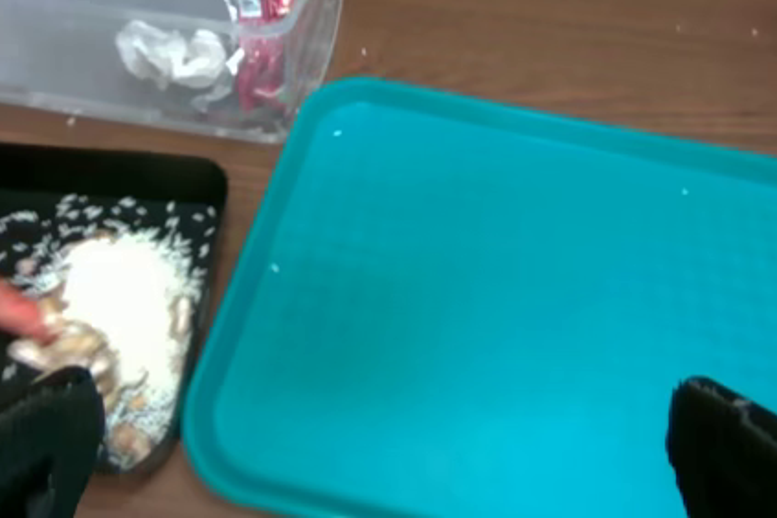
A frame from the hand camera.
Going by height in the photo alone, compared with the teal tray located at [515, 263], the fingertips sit lower.
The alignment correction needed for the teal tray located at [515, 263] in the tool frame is 8 centimeters right and 14 centimeters down.
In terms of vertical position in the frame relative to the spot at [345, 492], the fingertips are further up.
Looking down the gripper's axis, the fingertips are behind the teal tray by 26 centimeters.
